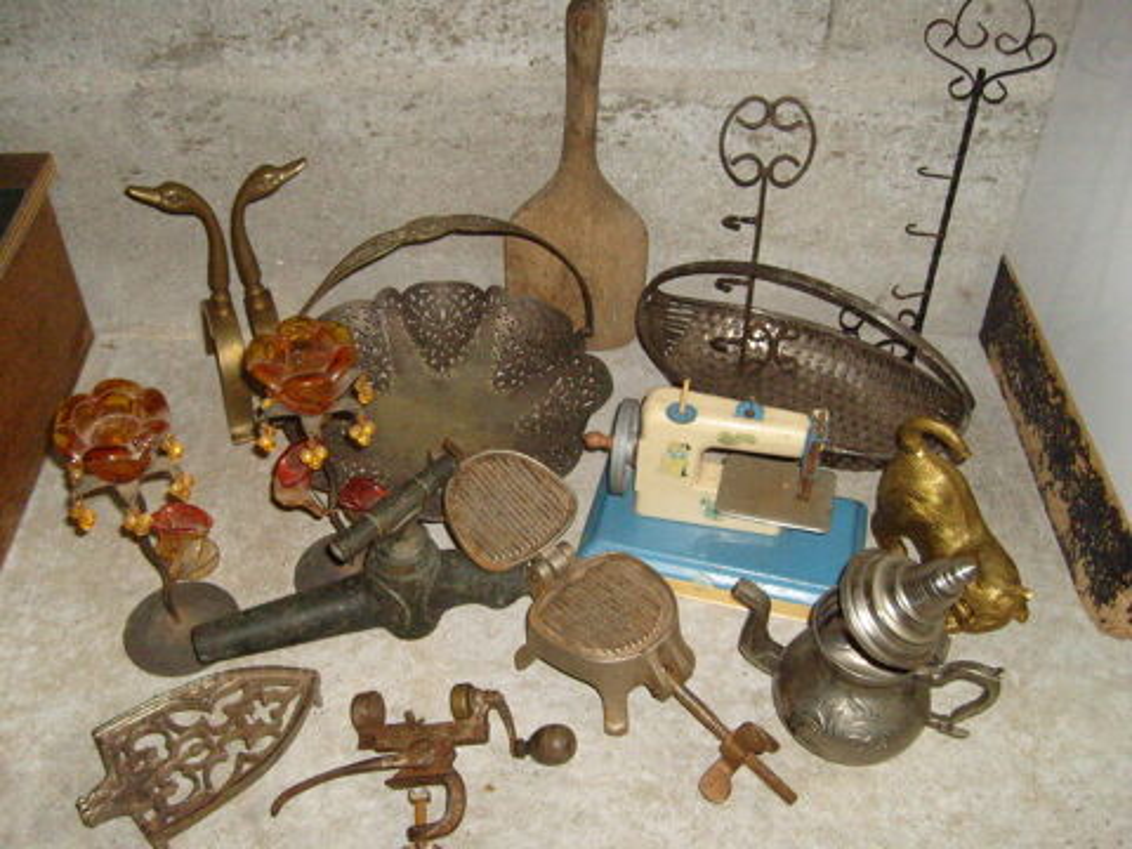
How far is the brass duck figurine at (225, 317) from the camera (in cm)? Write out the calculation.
Endpoints: (252, 171), (250, 442)
Real size ≈ 23.6 cm
Apparent size = √((252 − 250)² + (442 − 171)²) = 271 px
Focal length ≈ 1140 px
Depth = focal length × real size / apparent size = 1140 × 23.6 / 271 = 99.3 cm
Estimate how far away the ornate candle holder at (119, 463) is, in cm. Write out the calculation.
Endpoints: (93, 384), (199, 670)
Real size ≈ 22.2 cm
Apparent size = √((199 − 93)² + (670 − 384)²) = 305 px
Depth = focal length × real size / apparent size = 1140 × 22.2 / 305 = 83.0 cm
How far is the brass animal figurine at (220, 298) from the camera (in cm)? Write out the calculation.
Endpoints: (255, 168), (253, 440)
Real size ≈ 23.6 cm
Apparent size = √((255 − 253)² + (440 − 168)²) = 272 px
Depth = focal length × real size / apparent size = 1140 × 23.6 / 272 = 98.9 cm
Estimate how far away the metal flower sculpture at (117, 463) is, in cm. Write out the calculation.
Endpoints: (94, 385), (199, 671)
Real size ≈ 22.1 cm
Apparent size = √((199 − 94)² + (671 − 385)²) = 305 px
Depth = focal length × real size / apparent size = 1140 × 22.1 / 305 = 82.6 cm
